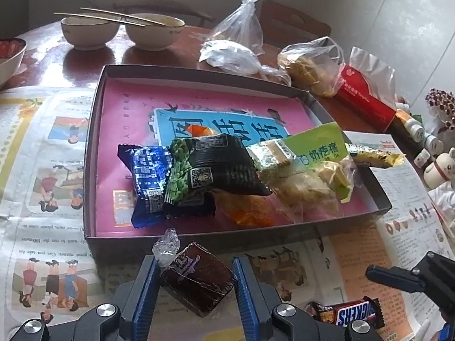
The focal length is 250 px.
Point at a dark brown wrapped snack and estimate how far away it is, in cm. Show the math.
Pixel: (198, 279)
Edges: (174, 260), (222, 299)
Size in the image = sqrt((222 - 174)**2 + (299 - 260)**2) = 62 px
Physical size ~ 2.8 cm
Distance = focal length * physical size / size in the image = 250 * 2.8 / 62 = 11.3 cm
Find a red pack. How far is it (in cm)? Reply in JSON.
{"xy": [366, 102], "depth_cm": 45.4}
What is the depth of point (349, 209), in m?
0.240
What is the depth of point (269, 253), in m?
0.200
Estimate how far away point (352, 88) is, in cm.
45.9
